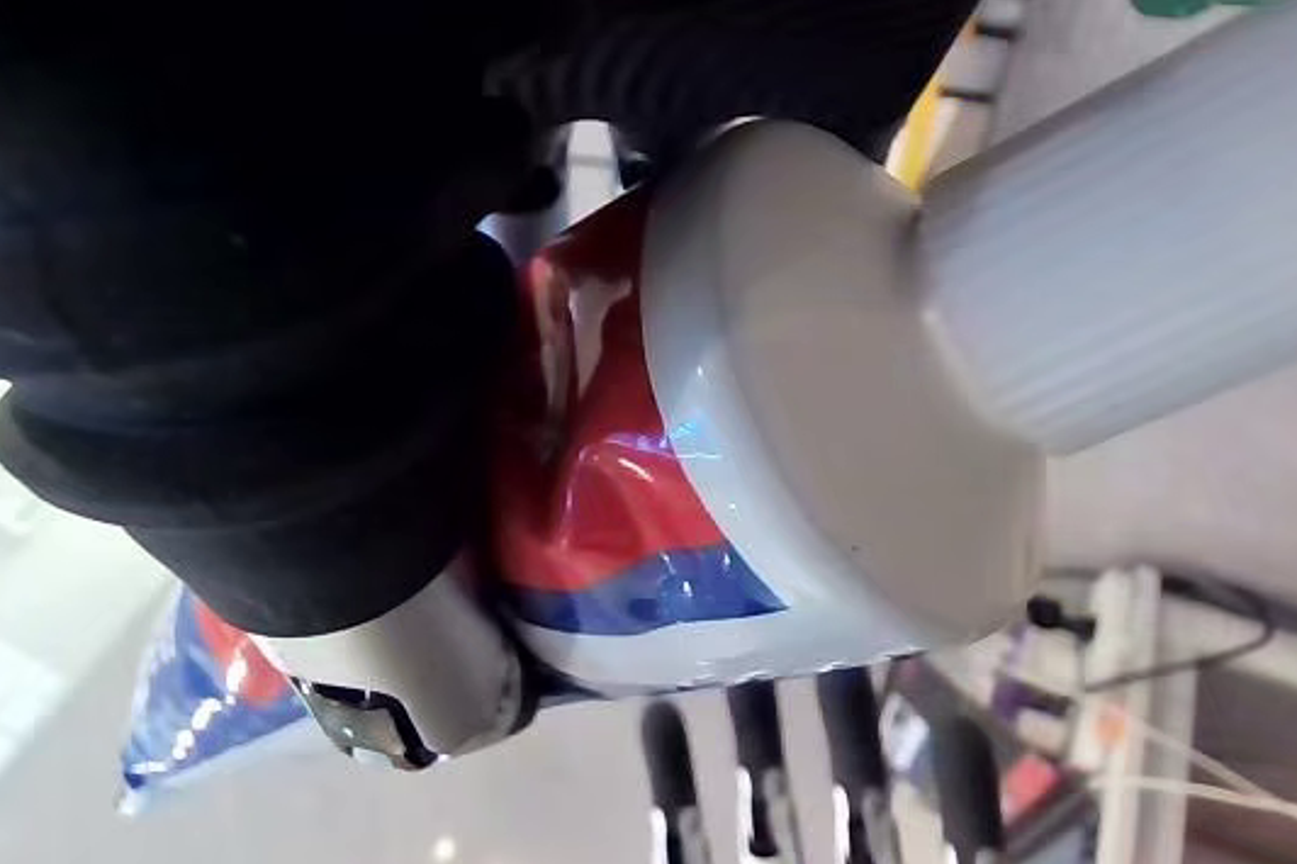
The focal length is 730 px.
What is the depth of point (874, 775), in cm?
16.2
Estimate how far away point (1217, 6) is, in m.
0.458
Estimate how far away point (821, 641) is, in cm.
6.8
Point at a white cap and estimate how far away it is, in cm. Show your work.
Location: (1222, 215)
Opposite edges: (1119, 83), (1246, 378)
Apparent span = √((1246 − 1119)² + (378 − 83)²) = 321 px
True span ≈ 2.7 cm
Distance = focal length × true span ÷ apparent span = 730 × 2.7 ÷ 321 = 6.1 cm
